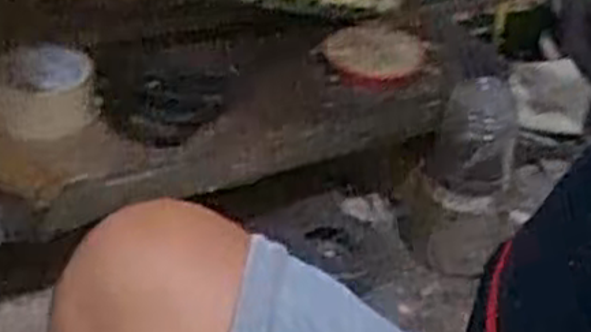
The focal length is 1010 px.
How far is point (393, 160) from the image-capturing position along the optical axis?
109.7 centimetres

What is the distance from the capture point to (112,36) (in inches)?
40.27

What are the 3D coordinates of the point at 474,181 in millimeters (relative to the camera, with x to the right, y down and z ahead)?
(184, 15, 1042)

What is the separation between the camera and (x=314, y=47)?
41.85 inches

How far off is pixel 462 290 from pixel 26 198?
0.460 meters

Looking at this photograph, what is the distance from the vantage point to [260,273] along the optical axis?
1.608 ft

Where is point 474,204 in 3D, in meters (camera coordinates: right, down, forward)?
(0.186, 0.040, 1.056)

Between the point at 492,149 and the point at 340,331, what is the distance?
57.0 cm

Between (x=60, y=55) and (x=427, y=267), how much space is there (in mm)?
437

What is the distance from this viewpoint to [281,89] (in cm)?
102.3

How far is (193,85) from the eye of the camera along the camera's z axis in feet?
3.270

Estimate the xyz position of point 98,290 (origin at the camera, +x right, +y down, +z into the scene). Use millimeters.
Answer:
(-92, 58, 475)

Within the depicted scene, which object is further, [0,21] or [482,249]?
[482,249]

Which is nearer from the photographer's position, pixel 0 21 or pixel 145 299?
pixel 145 299

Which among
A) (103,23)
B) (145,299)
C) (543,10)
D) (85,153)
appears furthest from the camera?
(543,10)

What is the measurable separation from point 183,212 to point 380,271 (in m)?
0.580

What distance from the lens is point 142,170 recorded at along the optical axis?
3.060 feet

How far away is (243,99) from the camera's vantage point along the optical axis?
1.006m

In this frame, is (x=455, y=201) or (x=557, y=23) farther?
(x=557, y=23)

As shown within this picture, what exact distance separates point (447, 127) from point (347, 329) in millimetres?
614

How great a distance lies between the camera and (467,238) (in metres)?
1.078

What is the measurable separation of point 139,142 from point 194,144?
0.057 m

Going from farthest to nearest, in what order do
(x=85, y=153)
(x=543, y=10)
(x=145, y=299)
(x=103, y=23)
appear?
(x=543, y=10), (x=103, y=23), (x=85, y=153), (x=145, y=299)
